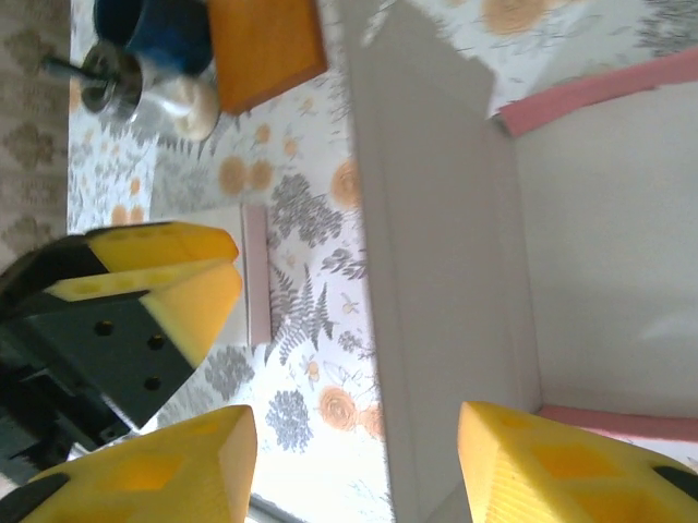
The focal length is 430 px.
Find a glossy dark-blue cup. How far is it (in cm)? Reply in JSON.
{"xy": [168, 32], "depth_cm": 39.3}
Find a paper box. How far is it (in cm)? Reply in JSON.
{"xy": [534, 256], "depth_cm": 28.2}
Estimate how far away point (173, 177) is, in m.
0.487
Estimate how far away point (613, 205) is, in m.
0.257
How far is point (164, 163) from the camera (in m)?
0.497
